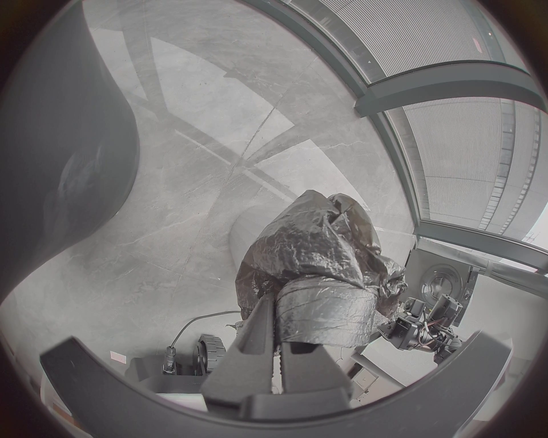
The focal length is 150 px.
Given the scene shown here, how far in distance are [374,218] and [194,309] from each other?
2.892ft

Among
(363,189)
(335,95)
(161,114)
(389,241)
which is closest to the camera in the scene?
(161,114)

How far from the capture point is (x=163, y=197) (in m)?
0.280

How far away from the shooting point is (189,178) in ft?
0.984

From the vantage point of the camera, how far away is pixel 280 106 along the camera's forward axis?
1.196 ft

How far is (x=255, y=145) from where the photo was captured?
13.98 inches

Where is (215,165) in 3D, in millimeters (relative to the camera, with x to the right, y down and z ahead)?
(-137, -127, 321)

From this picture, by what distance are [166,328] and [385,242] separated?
118.2cm

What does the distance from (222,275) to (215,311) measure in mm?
127

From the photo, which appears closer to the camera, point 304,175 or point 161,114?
point 161,114

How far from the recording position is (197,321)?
1.160ft

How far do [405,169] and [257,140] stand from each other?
1025 millimetres

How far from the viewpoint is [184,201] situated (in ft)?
0.995

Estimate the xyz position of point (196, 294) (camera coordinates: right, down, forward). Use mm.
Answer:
(-210, 204, 344)

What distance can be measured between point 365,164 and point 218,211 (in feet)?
2.144

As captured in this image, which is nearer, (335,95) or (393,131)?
(335,95)

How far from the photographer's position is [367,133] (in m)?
0.575

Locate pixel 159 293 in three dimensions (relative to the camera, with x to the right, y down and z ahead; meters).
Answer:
(-0.297, 0.192, 0.296)

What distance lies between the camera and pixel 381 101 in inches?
15.92

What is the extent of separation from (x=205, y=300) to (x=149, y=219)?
26.0cm

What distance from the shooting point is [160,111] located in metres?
0.234

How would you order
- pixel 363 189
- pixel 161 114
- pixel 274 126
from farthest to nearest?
1. pixel 363 189
2. pixel 274 126
3. pixel 161 114

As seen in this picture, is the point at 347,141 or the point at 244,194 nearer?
the point at 244,194
